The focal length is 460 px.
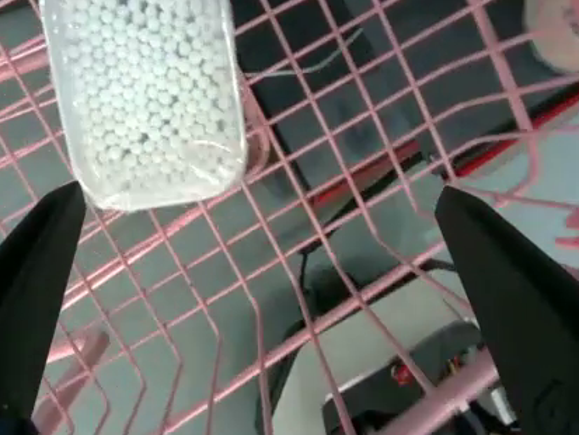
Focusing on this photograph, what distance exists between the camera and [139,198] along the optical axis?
0.154 metres

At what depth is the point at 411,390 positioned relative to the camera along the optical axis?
0.725 meters

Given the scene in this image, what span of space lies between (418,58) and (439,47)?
0.73 inches

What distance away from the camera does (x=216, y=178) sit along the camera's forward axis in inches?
6.22

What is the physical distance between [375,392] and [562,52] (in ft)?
1.697

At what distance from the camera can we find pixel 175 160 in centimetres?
15.2

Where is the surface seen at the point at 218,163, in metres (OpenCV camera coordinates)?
(-0.025, -0.018, 0.157)

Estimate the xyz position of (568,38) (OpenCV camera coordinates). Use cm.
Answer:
(18.3, -11.9, 33.3)

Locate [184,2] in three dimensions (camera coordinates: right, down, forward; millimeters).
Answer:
(-34, -69, 145)

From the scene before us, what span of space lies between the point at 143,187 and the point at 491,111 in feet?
0.998

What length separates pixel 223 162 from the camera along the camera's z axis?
157 mm

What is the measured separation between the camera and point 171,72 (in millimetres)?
147

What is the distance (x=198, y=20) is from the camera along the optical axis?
5.79 inches

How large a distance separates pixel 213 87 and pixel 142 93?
23 millimetres

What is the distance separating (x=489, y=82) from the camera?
37.1 cm

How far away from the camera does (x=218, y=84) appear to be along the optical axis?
152mm
